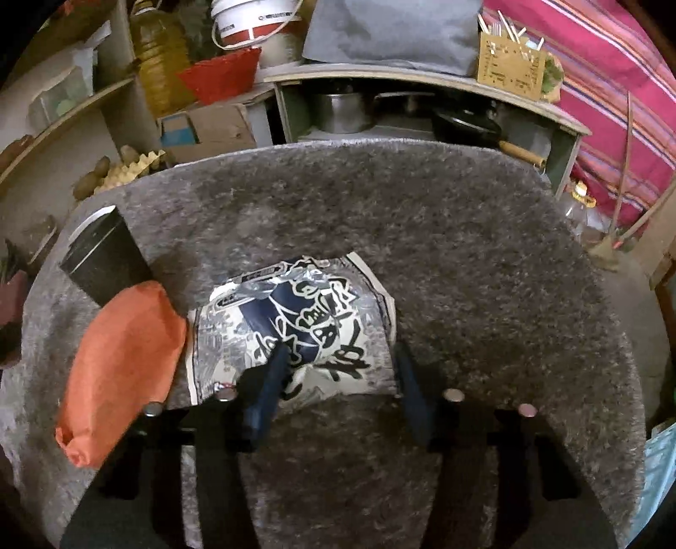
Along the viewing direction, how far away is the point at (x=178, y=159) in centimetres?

58.6 centimeters

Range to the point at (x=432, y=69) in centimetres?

42.9 centimeters

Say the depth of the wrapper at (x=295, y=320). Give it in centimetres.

11.1 centimeters

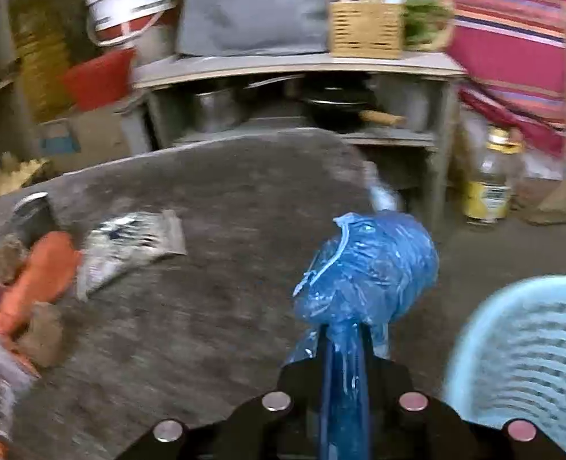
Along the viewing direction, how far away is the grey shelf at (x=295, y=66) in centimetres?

71.1 centimeters

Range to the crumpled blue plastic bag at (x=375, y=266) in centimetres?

11.8 centimeters

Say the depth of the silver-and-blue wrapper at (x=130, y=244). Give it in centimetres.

32.3 centimeters

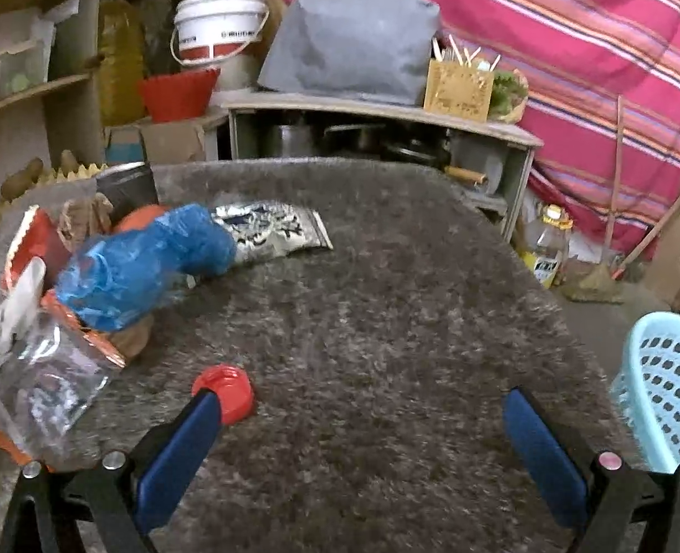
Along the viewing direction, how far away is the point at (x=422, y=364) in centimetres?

19.0 centimeters

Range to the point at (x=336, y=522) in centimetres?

11.6 centimeters

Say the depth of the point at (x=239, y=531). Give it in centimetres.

10.8 centimeters

